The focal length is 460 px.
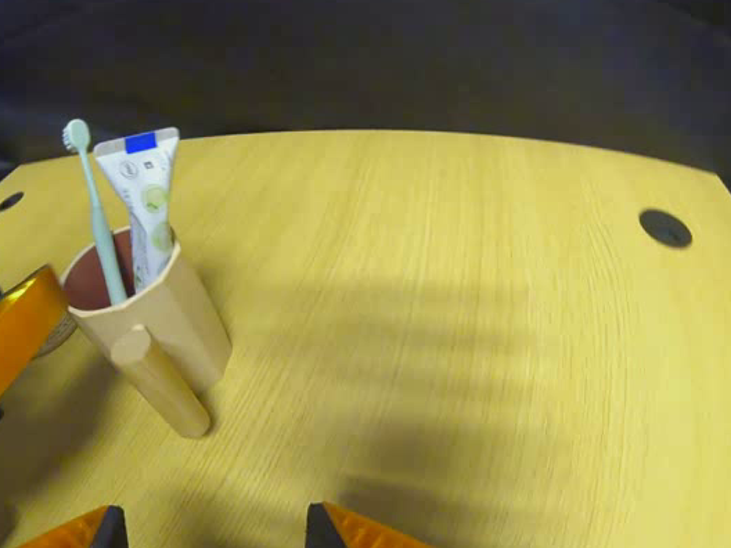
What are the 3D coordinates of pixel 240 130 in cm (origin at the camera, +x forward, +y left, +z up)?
(54.6, 15.1, 21.7)

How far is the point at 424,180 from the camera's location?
427mm

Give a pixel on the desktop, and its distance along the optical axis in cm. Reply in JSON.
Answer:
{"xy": [494, 357], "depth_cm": 27.2}

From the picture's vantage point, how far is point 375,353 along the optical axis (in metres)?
0.281

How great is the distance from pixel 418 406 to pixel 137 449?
176 millimetres

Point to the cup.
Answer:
[162, 330]

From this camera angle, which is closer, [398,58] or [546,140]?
[398,58]

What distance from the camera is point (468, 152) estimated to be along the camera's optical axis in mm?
459

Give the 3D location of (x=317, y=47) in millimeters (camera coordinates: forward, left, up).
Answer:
(410, 27, 265)

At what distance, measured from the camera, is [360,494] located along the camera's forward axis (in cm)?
21.0

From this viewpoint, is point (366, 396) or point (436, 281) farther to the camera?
point (436, 281)

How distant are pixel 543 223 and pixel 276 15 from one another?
0.327 meters

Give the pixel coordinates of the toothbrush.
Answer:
[96, 205]

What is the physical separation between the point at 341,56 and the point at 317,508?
446 millimetres

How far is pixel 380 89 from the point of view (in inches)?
17.77

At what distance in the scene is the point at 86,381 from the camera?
0.273m

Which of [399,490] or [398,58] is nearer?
[399,490]

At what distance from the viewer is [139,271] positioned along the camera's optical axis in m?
0.229

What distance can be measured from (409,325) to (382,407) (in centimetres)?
6.8

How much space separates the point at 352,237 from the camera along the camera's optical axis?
1.217 feet
